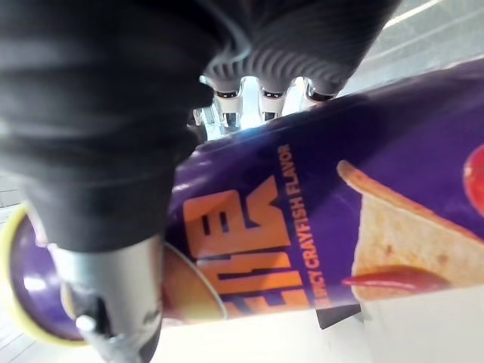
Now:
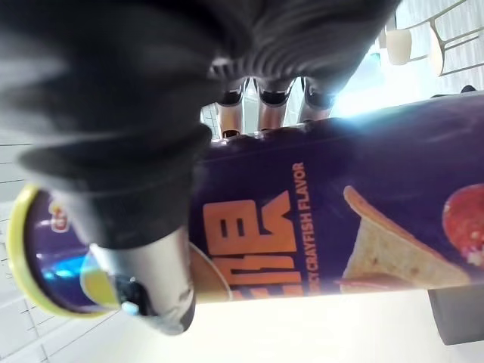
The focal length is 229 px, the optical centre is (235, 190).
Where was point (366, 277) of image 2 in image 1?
moved
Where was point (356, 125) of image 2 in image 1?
moved
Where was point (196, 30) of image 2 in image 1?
on the gripper
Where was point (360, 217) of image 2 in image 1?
moved
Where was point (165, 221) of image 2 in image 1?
on the gripper
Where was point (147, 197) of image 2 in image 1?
on the gripper
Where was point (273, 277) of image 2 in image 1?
moved
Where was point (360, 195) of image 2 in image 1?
moved
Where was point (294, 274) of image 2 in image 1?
moved
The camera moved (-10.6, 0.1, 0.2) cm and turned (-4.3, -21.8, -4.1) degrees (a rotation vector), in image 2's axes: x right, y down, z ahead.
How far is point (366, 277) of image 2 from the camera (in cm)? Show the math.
Match in image 1: it moved, so can't triangulate
Depth: about 8.7 cm
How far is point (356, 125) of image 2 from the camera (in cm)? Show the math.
Match in image 1: it moved, so can't triangulate
Depth: about 8.6 cm
